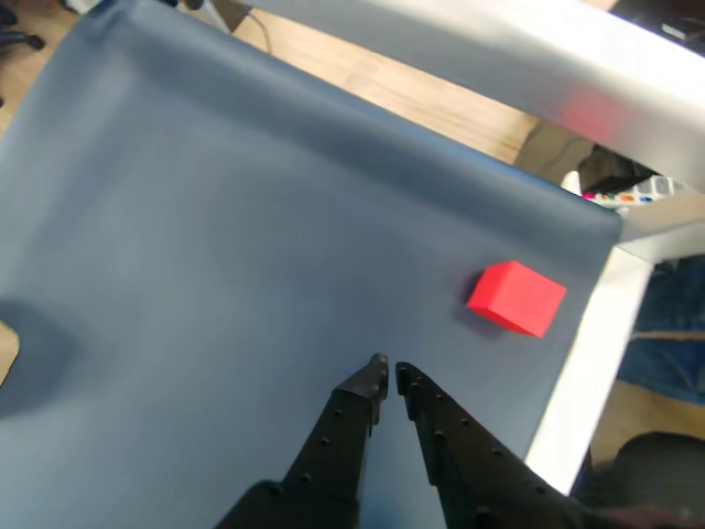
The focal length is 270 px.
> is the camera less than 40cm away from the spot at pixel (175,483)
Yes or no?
Yes.
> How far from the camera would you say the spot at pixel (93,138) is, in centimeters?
Close to 20cm.
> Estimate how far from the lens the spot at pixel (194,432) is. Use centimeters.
About 20cm from the camera.
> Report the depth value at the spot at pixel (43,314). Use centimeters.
The depth is 20cm.
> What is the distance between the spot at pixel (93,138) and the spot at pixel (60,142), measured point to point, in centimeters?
About 3cm, straight-line.
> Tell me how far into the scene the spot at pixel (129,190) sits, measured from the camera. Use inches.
8in.
